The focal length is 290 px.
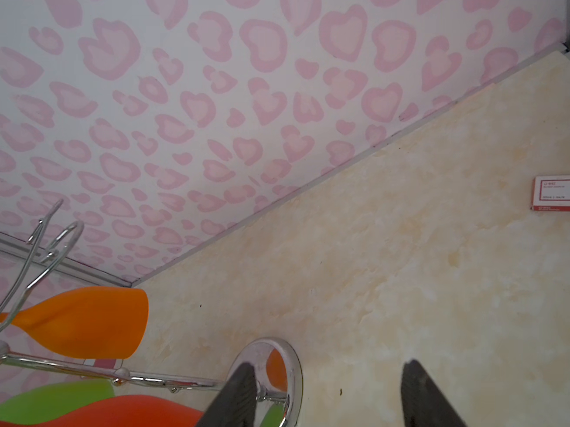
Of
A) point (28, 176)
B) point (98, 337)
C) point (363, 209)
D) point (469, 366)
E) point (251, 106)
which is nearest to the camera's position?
point (469, 366)

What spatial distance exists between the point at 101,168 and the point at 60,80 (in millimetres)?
171

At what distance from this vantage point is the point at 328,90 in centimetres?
49.1

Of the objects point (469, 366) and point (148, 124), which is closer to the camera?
point (469, 366)

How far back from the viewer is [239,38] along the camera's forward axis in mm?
446

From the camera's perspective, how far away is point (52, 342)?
360 mm

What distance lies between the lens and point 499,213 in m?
0.333

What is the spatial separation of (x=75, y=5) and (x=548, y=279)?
2.181ft

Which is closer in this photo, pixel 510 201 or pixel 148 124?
pixel 510 201

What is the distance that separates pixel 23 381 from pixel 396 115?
0.983 metres

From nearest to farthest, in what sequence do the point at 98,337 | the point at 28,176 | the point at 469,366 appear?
1. the point at 469,366
2. the point at 98,337
3. the point at 28,176

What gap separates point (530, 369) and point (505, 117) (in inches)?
12.44

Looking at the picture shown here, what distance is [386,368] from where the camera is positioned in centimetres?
34.2

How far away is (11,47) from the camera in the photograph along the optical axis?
485 mm

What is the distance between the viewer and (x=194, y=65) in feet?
1.576

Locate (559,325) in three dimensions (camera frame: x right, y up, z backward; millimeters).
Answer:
(267, -102, -250)

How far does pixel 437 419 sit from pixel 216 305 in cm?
59.7

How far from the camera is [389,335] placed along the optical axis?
35.8 cm

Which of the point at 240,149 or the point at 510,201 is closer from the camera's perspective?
the point at 510,201

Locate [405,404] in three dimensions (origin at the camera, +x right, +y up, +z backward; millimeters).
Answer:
(37, -54, -85)

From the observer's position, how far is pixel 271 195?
2.229ft

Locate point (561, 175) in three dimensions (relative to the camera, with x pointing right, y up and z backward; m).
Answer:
(0.329, 0.042, -0.305)

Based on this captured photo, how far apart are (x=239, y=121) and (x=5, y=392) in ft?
2.493
